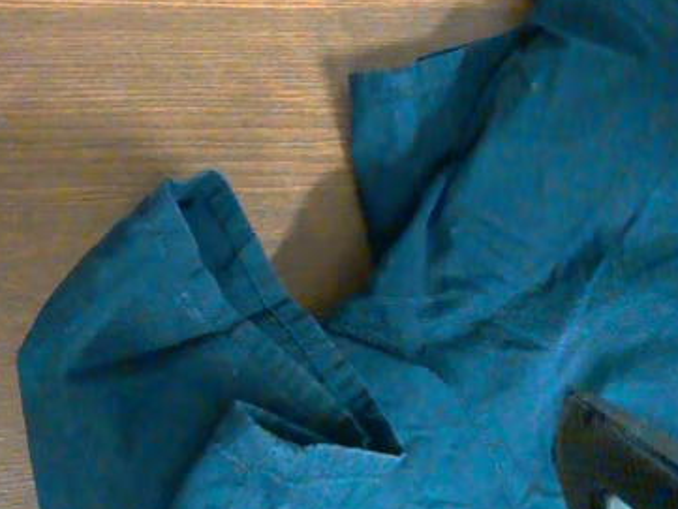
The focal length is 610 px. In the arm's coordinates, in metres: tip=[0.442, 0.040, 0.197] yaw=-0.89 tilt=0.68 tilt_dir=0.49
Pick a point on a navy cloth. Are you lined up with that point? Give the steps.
Navy cloth: pixel (245, 425)
Where the gripper would land if lowered straight down: (201, 376)
Error right in the image ≈ 0.010 m
Error up in the image ≈ -0.011 m
Image right, in the arm's axes = (cos(yaw), sin(yaw)) = (cos(-0.89), sin(-0.89)) = (0.629, -0.777)
Image up, in the arm's axes = (-sin(yaw), cos(yaw)) = (0.777, 0.629)
Move = error right × image right + error up × image up = 0.010 × (0.629, -0.777) + (-0.011) × (0.777, 0.629) = (-0.002, -0.015) m
Target = tip + move = (0.442, 0.040) + (-0.002, -0.015) = (0.440, 0.025) m
Distance to move = √((-0.002)² + (-0.015)²) = 0.015 m
Lined up (within 0.02 m)? 0.015 < 0.02, so yes
